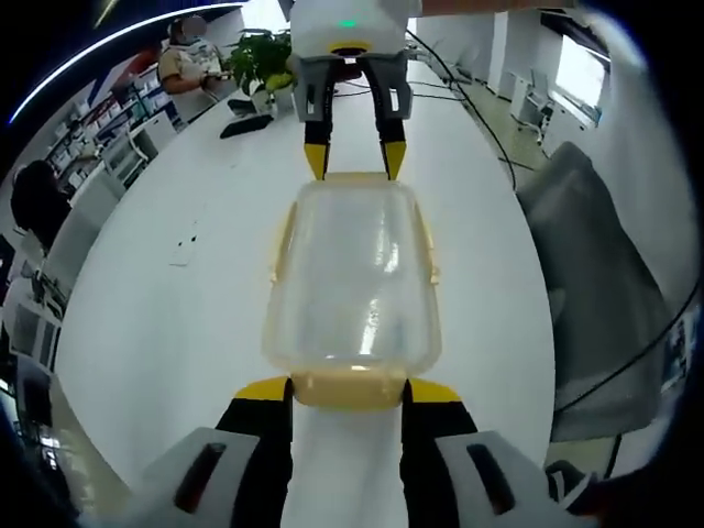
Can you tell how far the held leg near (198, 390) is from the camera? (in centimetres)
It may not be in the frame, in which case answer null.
null

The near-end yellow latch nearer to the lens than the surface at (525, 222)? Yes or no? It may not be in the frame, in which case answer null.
Yes

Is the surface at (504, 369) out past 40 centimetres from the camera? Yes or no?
No

